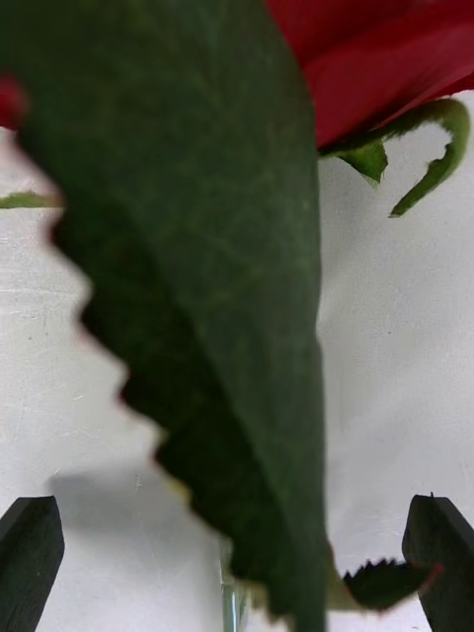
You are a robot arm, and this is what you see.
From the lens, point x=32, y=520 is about 9.0 centimetres away.
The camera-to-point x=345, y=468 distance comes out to 11.8 centimetres.
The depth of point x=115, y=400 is 10.2 centimetres.
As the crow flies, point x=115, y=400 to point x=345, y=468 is 7.2 centimetres.
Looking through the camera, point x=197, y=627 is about 13.3 centimetres away.
